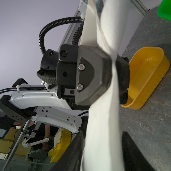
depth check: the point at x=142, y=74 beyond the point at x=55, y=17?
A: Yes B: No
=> B
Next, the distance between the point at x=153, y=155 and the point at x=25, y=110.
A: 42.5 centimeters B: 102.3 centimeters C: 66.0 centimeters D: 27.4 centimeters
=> A
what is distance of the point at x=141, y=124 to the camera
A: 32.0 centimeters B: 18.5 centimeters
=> A
